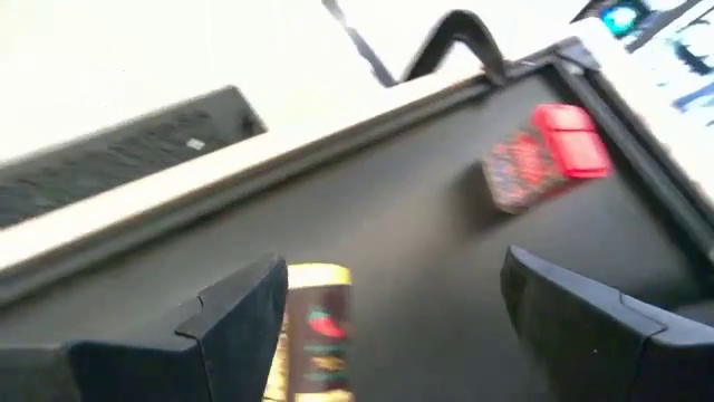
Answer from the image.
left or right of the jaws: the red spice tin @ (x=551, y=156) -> In the photo, the red spice tin @ (x=551, y=156) is found to the right of the gripper.
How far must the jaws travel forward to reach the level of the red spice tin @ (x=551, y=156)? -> Along the gripper's pointing direction, the red spice tin @ (x=551, y=156) lies ahead of the fingertips by 182 millimetres.
